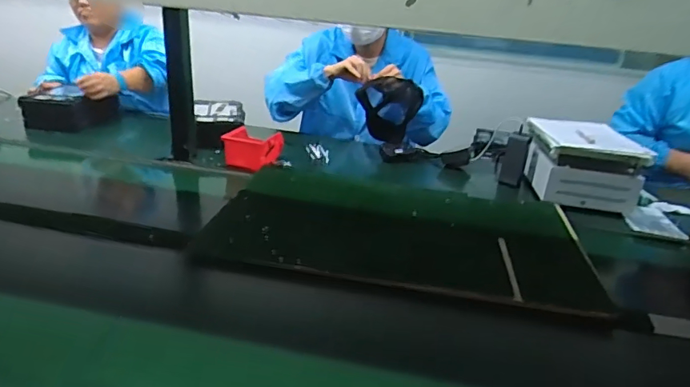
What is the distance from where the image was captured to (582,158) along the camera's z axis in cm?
103.2

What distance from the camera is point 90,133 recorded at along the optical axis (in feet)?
4.606

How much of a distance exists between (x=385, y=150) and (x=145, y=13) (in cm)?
81.9

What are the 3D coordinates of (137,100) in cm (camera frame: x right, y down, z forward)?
(-64.3, -28.9, 146.3)

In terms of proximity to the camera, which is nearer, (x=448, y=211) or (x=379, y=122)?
(x=448, y=211)

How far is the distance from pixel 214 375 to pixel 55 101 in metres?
1.021

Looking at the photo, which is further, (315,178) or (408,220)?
(315,178)

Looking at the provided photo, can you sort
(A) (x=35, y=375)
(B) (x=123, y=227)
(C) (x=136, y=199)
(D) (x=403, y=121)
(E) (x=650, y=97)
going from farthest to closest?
(C) (x=136, y=199) → (E) (x=650, y=97) → (D) (x=403, y=121) → (B) (x=123, y=227) → (A) (x=35, y=375)

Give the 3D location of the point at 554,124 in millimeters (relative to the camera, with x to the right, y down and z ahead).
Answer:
(540, -179, 1221)

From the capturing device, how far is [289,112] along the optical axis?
1.393 meters

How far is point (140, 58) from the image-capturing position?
1.395 metres

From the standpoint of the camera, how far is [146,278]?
115.2 centimetres

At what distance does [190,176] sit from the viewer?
116.1 centimetres

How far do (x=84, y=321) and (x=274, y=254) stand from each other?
0.952 feet

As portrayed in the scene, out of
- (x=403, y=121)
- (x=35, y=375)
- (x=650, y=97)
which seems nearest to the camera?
(x=35, y=375)

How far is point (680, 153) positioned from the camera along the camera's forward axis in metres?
1.403

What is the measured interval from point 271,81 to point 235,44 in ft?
0.934

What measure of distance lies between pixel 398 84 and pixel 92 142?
90.9 centimetres

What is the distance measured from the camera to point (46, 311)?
671 millimetres

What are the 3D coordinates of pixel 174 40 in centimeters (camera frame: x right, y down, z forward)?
(-36.5, -32.7, 100.9)

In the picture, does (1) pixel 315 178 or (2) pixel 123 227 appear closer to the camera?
(2) pixel 123 227

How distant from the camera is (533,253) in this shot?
91.0 cm

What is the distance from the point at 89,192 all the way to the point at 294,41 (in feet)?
2.944
